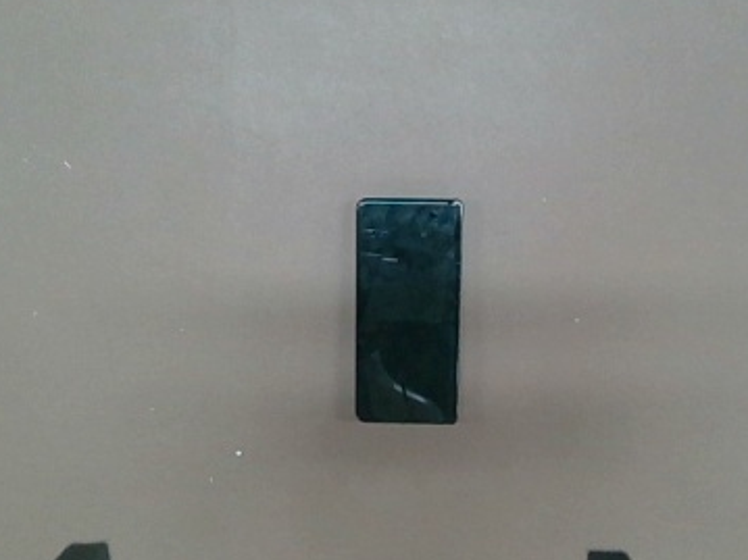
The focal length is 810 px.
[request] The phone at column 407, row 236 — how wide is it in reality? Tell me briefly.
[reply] For the phone at column 407, row 236, the width is 7.0 centimetres.
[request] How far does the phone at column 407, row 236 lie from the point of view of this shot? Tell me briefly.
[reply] Looking through the camera, the phone at column 407, row 236 is about 54.8 centimetres away.
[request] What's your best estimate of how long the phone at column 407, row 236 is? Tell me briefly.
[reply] The longest side of the phone at column 407, row 236 is approximately 15.4 centimetres.
